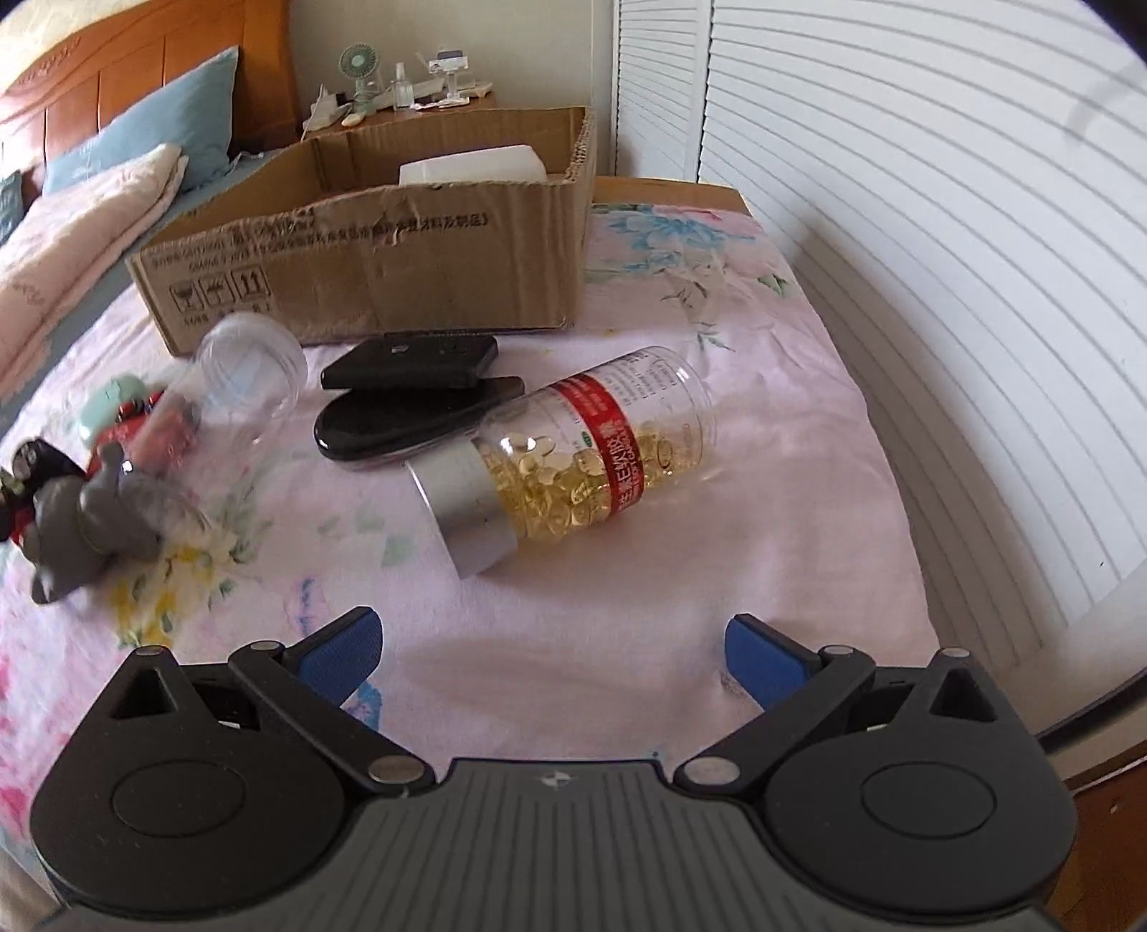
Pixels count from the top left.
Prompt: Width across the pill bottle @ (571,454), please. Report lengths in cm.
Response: 4.4

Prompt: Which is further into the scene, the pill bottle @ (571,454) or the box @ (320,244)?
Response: box

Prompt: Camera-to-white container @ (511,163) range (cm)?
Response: 26.9

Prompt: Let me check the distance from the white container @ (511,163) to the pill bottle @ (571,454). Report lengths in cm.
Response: 22.0

